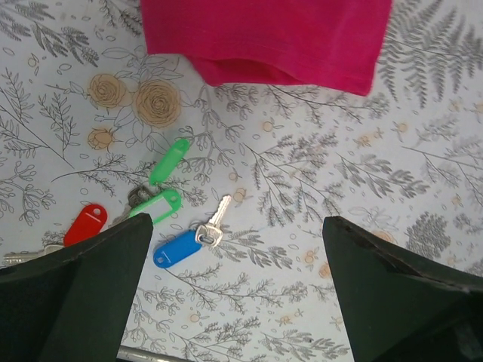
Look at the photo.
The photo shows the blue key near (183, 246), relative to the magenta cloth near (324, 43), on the left.
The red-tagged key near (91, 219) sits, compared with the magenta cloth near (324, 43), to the left in the photo.
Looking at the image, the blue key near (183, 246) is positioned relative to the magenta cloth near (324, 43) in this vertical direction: down.
